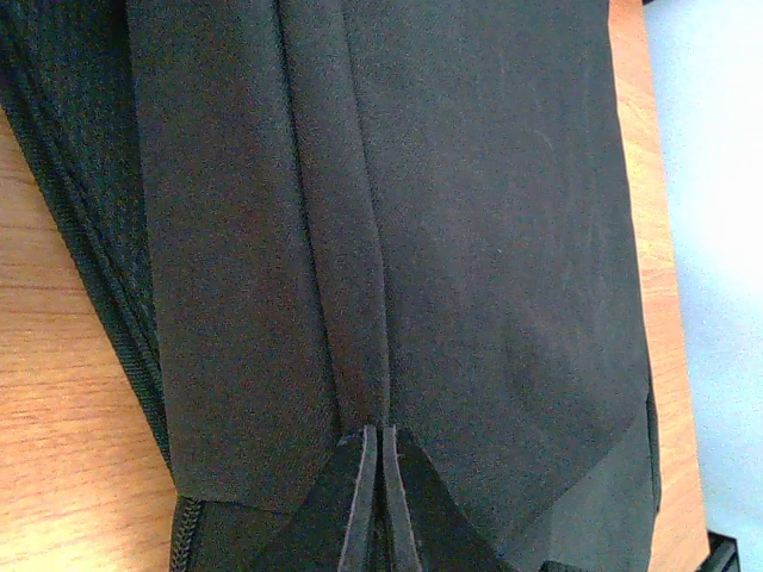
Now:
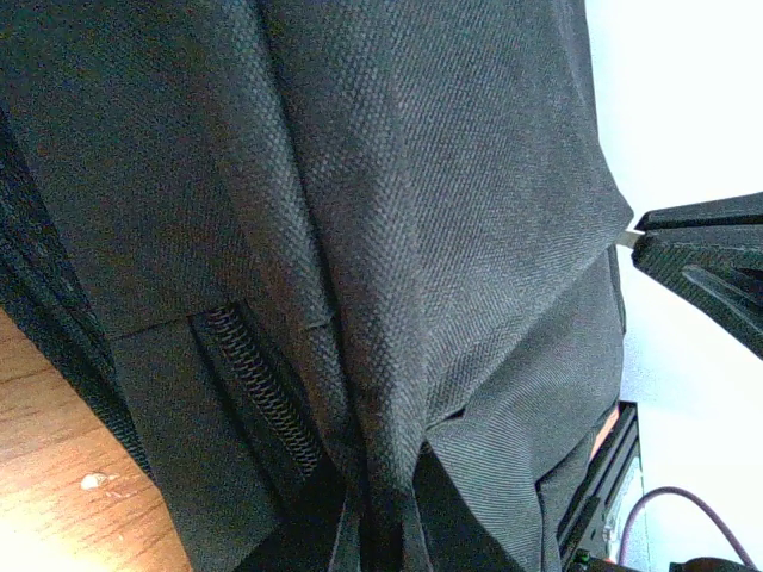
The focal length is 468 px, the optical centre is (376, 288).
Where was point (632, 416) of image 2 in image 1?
[730, 554]
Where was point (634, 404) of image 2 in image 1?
[733, 539]
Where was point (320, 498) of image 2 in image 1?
on the gripper
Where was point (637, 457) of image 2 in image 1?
out of view
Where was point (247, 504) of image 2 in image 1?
out of view
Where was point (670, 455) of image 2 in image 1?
out of view
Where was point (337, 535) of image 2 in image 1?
on the gripper
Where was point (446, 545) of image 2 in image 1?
on the gripper
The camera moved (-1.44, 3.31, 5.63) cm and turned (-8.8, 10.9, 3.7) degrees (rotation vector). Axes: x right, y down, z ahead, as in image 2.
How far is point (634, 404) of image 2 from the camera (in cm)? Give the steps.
In image 1: (733, 539)
Lens distortion: small
With the camera's turn undone = (733, 539) rotated by (8.8, -10.9, -3.7) degrees = (603, 415)
Disparity in x = 603 − 634 = -31 px
Pixels from centre = 603 − 376 = 227 px
Depth = (focal length × move right − pixels from centre × move ahead) / disparity = (468 × (-1.44) − 227 × 5.63) / (-31) = (-673.92 − 1278.01) / (-31) = -1951.93 / (-31) = 63.0 cm
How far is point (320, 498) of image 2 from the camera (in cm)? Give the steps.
In image 1: it moves with the camera, so can't triangulate
Estimated depth ≈ 6.5 cm
